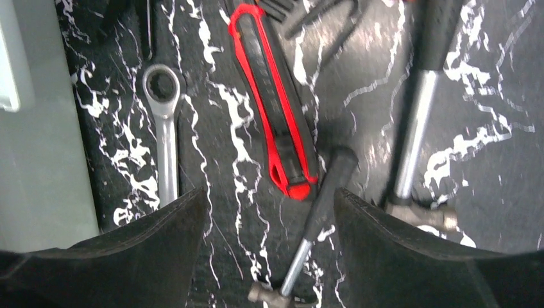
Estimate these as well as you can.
[INFO] end effector tip to the wrench at x=161, y=80 distance (centimeters): 13.1
[INFO] viewer distance to the hammer at x=318, y=214 (centimeters): 22.1
[INFO] L/R offset to the hammer at x=318, y=214 (centimeters; use signs: + is right): +4.5
